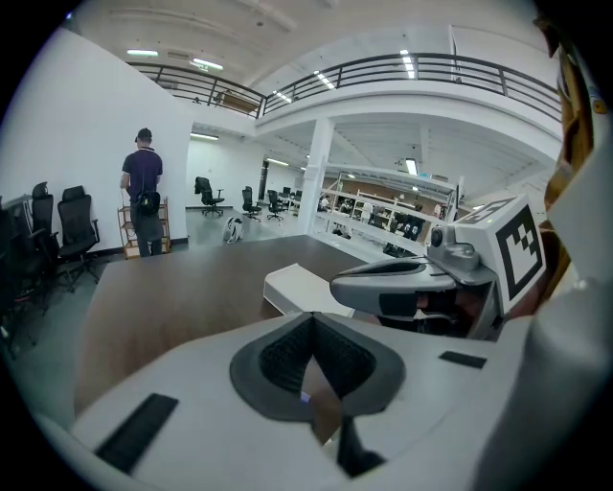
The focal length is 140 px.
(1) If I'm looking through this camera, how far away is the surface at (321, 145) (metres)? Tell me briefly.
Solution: It's roughly 2.13 m from the lens.
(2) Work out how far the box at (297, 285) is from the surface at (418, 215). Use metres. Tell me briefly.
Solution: Best guess: 1.77 m.
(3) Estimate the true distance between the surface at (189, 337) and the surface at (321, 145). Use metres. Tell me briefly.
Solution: That's roughly 2.69 m.
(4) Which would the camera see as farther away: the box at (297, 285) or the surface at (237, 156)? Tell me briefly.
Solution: It would be the surface at (237, 156).
